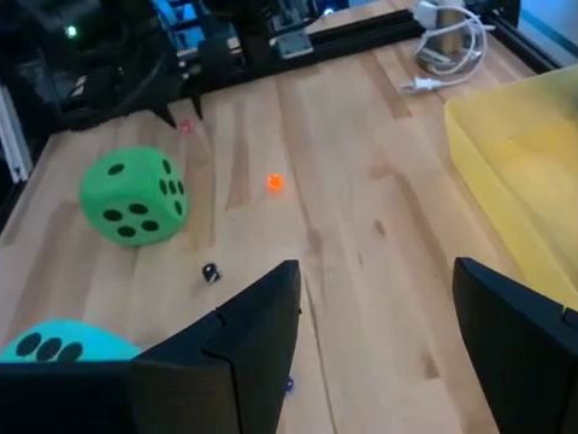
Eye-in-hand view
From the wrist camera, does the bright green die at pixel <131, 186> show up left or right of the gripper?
Going by the photo, left.
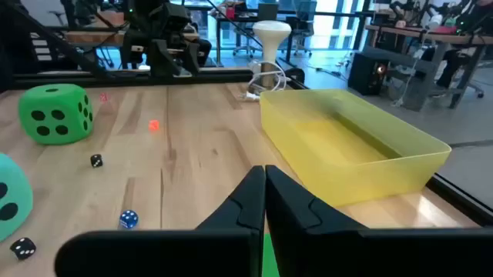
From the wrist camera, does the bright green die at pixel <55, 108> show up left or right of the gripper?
Going by the photo, left.
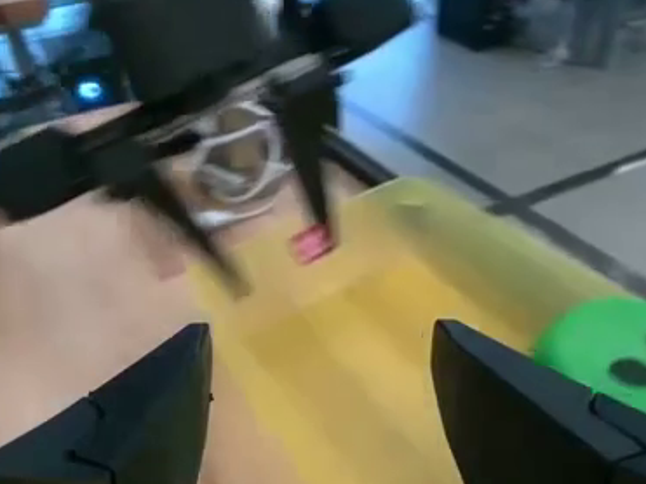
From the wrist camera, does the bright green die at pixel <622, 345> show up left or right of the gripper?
Going by the photo, right.
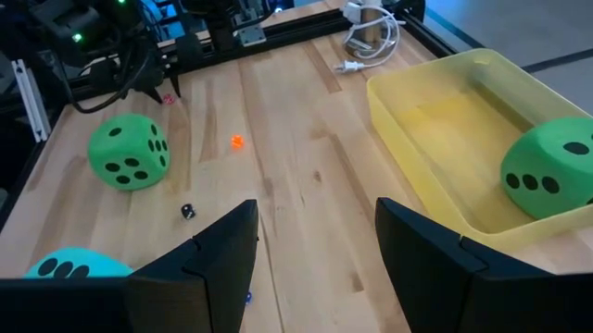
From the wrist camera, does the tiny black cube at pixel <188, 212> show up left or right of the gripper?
Going by the photo, left.
